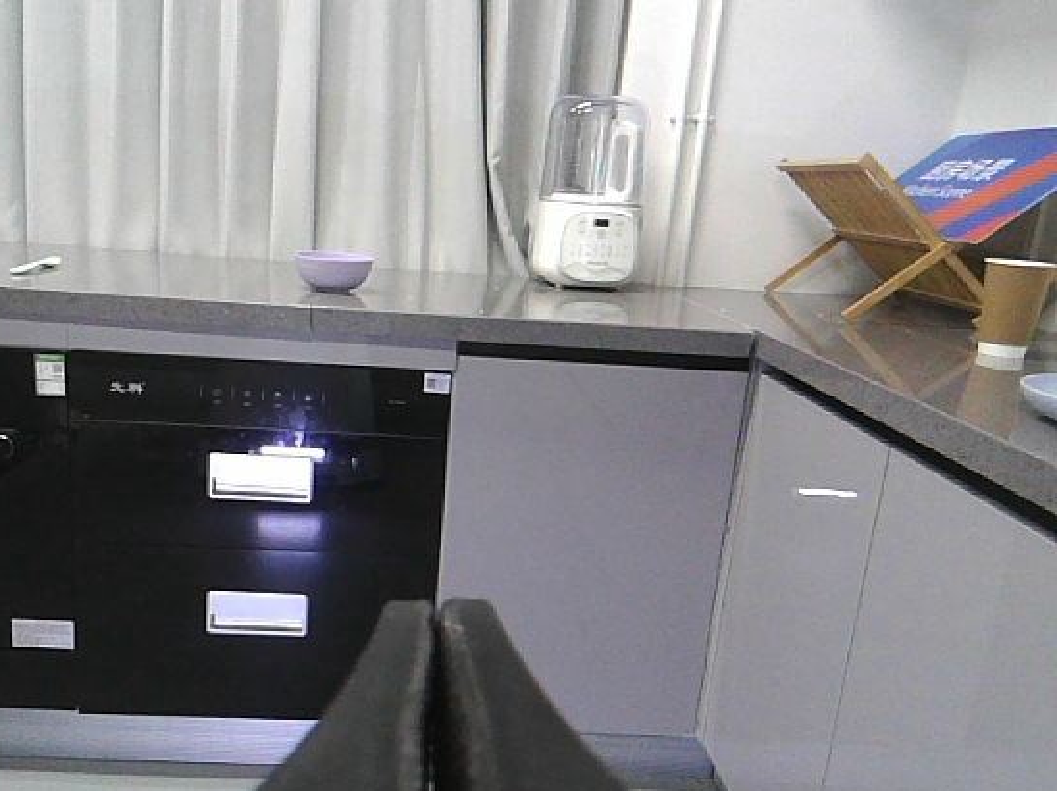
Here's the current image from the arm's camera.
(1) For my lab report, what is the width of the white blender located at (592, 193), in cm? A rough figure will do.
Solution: 18 cm.
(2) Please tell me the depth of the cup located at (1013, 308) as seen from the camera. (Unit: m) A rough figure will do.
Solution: 1.19 m.
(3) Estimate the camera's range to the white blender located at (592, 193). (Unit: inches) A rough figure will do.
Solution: 69 in.
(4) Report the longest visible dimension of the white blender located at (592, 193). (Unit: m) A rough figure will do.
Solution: 0.33 m.
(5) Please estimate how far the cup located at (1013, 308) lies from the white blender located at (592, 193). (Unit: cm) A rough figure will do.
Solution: 76 cm.
